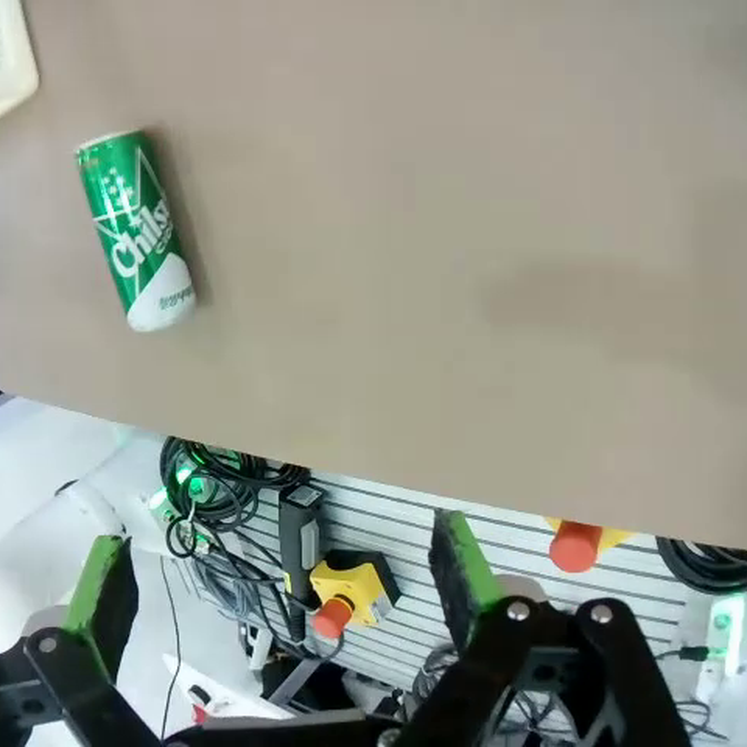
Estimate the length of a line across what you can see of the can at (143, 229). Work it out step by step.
Actual span: about 5.2 cm
Opposite edges: (100, 243), (173, 220)
Span in pixels = sqrt((173 - 100)^2 + (243 - 220)^2) = 77 px
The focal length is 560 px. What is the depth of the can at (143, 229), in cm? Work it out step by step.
Depth = focal length * actual span / span in pixels = 560 * 5.2 / 77 = 37.8 cm
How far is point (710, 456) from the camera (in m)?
0.231
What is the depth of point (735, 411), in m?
0.214
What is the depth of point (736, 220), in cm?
17.9
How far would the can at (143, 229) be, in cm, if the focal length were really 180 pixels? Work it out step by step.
Depth = focal length * actual span / span in pixels = 180 * 5.2 / 77 = 12.2 cm
